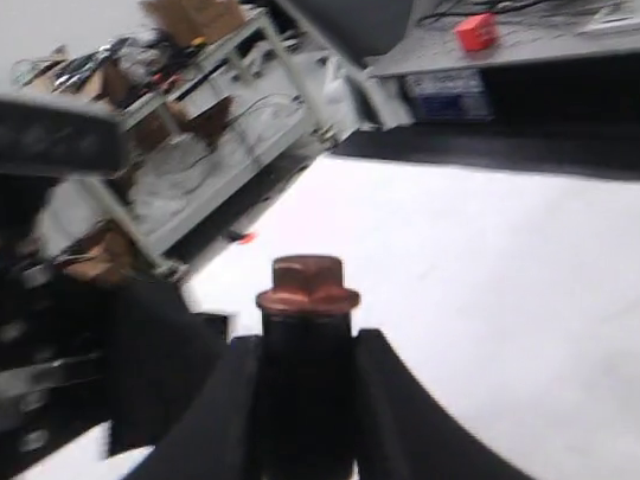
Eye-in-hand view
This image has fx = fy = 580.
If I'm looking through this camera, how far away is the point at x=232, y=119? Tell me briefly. The estimated depth of the point at x=232, y=119 from the camera is 254.8 cm.
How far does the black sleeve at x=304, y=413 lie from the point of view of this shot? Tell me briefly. The depth of the black sleeve at x=304, y=413 is 10.8 cm.
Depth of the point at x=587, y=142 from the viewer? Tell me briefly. The point at x=587, y=142 is at a depth of 53.2 cm.
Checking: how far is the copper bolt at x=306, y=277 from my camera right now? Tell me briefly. The camera is separated from the copper bolt at x=306, y=277 by 10.9 cm.
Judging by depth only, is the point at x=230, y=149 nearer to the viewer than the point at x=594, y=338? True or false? false
